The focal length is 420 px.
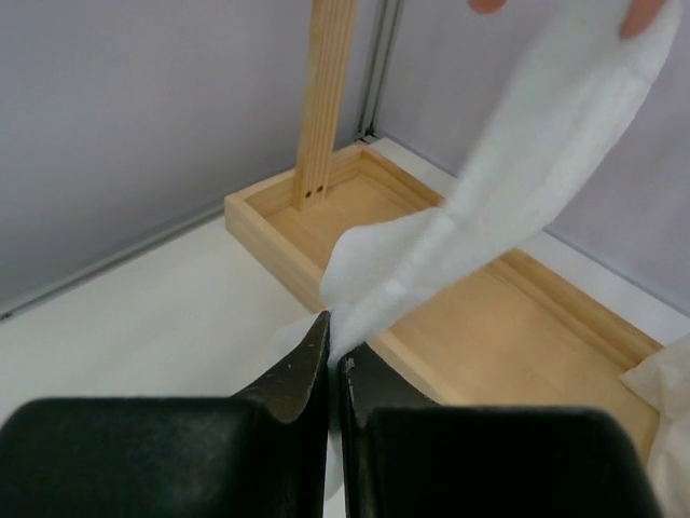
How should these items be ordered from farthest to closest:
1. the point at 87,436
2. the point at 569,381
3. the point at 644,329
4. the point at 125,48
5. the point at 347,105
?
the point at 347,105 → the point at 644,329 → the point at 569,381 → the point at 125,48 → the point at 87,436

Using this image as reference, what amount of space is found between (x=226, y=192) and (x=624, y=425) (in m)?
0.574

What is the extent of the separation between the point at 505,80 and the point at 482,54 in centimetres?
5.0

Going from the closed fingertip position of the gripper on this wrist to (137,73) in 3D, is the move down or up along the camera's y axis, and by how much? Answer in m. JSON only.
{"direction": "up", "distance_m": 0.217}

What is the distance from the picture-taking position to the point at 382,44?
68.3cm

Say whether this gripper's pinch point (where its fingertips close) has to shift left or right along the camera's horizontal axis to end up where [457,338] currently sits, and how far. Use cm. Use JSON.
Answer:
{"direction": "right", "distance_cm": 12.8}

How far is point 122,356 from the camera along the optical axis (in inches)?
15.42

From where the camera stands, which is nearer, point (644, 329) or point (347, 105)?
point (644, 329)

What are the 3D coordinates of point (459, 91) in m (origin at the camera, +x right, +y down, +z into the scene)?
(0.179, -0.267, 0.655)

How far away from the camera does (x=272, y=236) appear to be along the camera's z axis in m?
0.460

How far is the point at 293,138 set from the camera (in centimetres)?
67.8

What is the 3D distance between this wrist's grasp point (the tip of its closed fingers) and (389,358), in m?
0.258

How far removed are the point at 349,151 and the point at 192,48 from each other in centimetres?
23.7

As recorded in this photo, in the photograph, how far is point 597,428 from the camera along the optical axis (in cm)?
3.3

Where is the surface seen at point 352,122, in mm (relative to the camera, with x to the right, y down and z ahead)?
(13, -255, 770)

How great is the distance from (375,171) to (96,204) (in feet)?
1.186

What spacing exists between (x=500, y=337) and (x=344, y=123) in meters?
0.470

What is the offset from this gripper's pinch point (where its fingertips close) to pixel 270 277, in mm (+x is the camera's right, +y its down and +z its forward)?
(-82, -3, 337)

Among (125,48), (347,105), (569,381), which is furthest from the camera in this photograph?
(347,105)

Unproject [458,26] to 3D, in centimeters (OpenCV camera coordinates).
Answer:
(16.6, -34.4, 60.9)

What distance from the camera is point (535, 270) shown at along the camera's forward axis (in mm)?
499

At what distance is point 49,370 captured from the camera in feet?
1.221

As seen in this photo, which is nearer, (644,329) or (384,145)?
(644,329)

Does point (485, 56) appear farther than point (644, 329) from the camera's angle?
Yes

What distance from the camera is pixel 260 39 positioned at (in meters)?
0.523

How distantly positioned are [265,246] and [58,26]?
0.270 metres

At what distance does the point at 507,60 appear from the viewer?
0.587 meters
